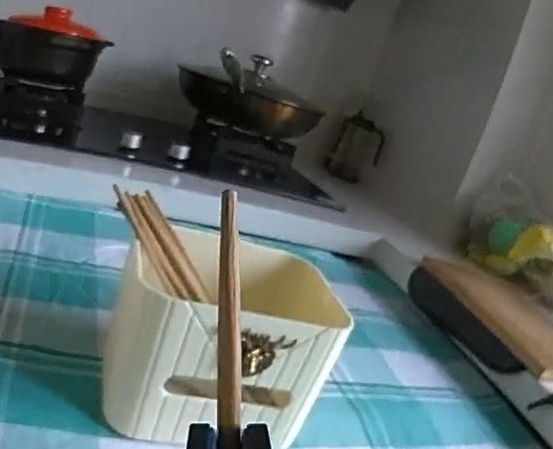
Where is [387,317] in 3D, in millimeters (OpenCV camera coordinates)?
(165, 133, 742)

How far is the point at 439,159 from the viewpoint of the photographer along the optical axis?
3.824 feet

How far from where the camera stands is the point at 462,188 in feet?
3.579

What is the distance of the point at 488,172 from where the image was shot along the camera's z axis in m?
1.095

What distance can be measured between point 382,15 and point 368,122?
34.2 cm

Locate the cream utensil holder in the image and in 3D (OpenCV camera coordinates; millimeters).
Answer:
[178,358], at (-65, 87, 329)

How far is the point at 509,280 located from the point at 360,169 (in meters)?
0.531

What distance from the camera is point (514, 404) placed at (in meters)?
0.631

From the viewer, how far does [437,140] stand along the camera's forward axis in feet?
3.876

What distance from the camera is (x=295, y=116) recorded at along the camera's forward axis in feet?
3.332

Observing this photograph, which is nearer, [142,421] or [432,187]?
[142,421]

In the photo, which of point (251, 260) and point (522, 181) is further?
point (522, 181)

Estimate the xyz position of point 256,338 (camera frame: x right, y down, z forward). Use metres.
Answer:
(-0.013, 0.075, 0.336)

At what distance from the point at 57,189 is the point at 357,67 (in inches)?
39.27

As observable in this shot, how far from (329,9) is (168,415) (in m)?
1.252

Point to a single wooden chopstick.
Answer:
[228,324]

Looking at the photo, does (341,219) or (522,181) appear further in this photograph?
(522,181)

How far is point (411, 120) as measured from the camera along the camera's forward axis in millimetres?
1273

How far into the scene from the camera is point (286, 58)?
4.427 feet
